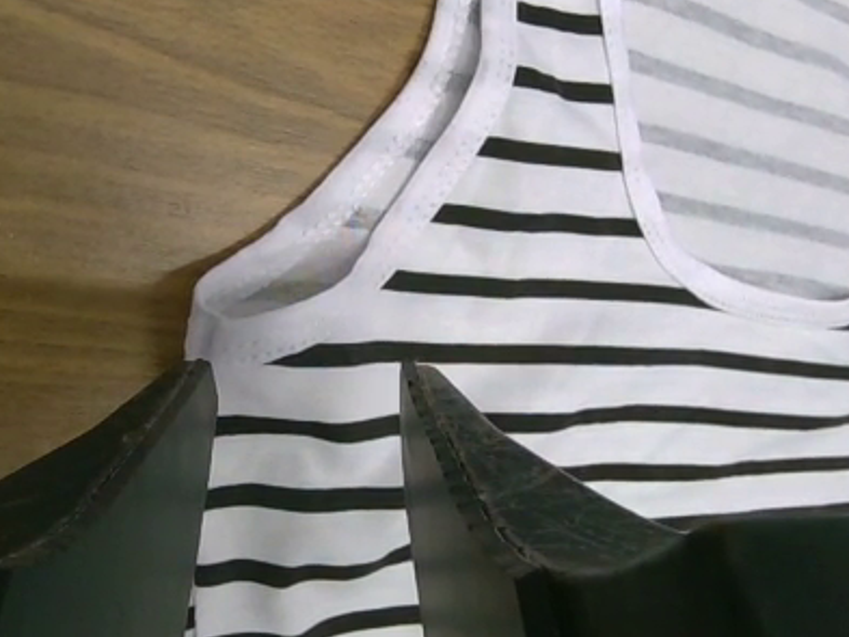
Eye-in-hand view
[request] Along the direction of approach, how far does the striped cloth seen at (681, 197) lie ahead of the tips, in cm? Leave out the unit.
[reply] 10
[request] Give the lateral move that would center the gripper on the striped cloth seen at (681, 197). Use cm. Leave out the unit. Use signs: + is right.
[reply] +11
